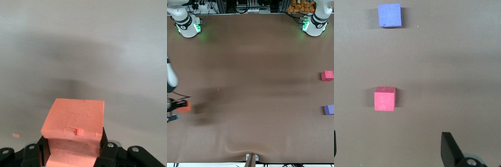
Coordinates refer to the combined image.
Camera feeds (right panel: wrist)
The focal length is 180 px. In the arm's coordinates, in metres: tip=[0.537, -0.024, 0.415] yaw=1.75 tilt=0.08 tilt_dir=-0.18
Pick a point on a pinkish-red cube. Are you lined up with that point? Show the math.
Pinkish-red cube: pixel (385, 98)
Spot straight below the gripper: (400, 72)
Error right in the picture ≈ -0.047 m
Error up in the picture ≈ -0.074 m
Picture right, in the arm's axes = (cos(yaw), sin(yaw)) = (cos(1.75), sin(1.75)) = (-0.178, 0.984)
Picture up, in the arm's axes = (-sin(yaw), cos(yaw)) = (-0.984, -0.178)
Move = error right * picture right + error up * picture up = -0.047 * (-0.178, 0.984) + (-0.074) * (-0.984, -0.178) = (0.081, -0.033) m
Target = tip + move = (0.537, -0.024) + (0.081, -0.033) = (0.618, -0.057) m
Length of the move = sqrt(0.081^2 + (-0.033)^2) = 0.087 m
Lined up (within 0.02 m)? 0.087 >= 0.02, so no
